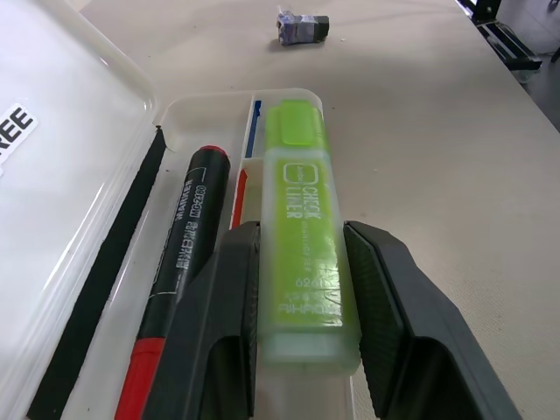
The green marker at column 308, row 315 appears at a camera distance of 7.6 centimetres.
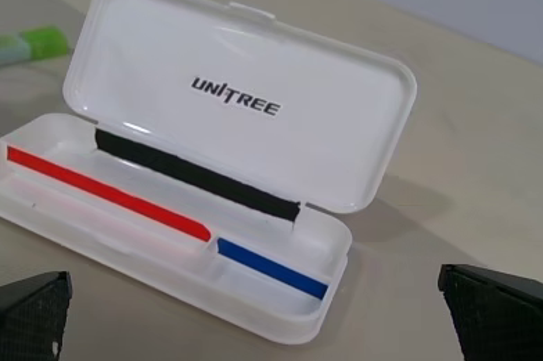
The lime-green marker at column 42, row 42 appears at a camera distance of 41.9 centimetres.
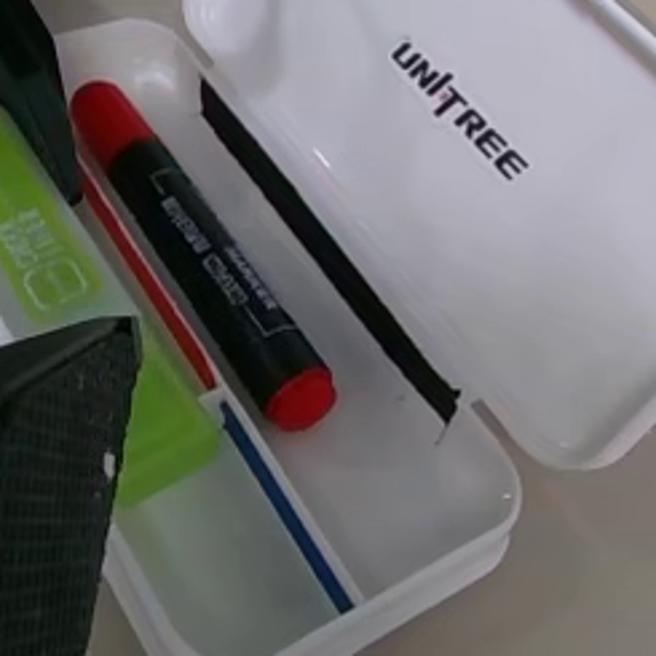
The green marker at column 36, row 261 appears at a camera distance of 23.9 centimetres.
